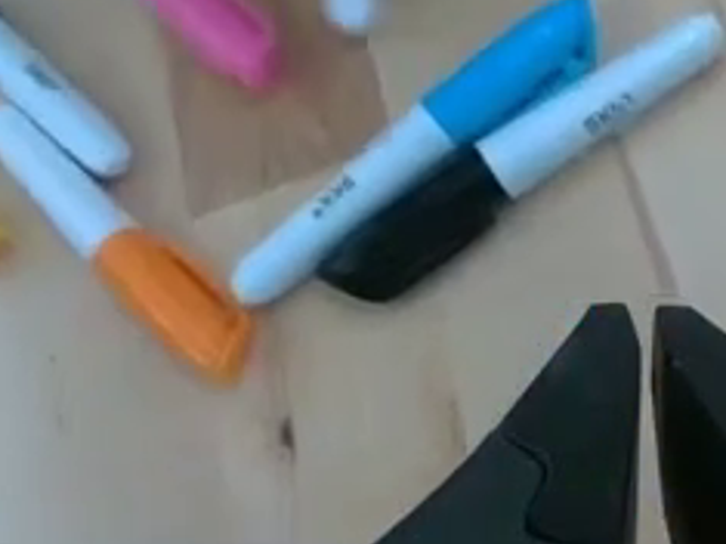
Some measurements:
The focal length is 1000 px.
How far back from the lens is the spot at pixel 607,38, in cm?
About 19.1 cm
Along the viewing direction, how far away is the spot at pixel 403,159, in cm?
About 19.0 cm
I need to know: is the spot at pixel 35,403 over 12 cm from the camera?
Yes
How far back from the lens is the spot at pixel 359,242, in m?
About 0.190 m
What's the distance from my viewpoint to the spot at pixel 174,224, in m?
About 0.217 m
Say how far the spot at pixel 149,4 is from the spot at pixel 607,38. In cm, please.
About 10.3 cm
